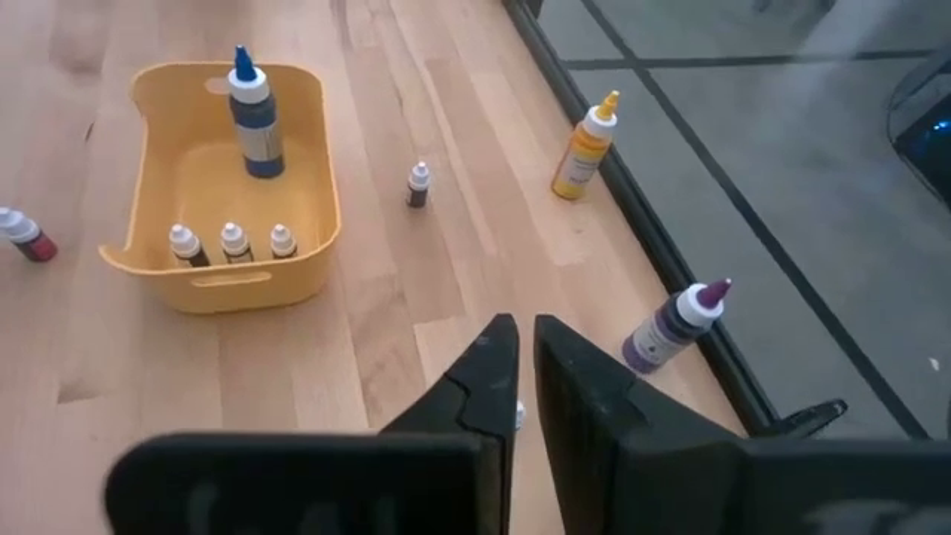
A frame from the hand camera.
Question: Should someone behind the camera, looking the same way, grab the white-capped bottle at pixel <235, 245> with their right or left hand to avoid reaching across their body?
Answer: left

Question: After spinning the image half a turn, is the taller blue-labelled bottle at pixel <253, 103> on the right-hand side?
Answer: yes

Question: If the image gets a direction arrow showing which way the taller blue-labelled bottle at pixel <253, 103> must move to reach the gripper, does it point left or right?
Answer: right

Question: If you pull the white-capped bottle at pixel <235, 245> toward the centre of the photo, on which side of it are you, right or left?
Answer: right

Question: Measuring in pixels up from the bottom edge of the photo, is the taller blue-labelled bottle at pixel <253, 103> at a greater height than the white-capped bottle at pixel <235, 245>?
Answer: yes

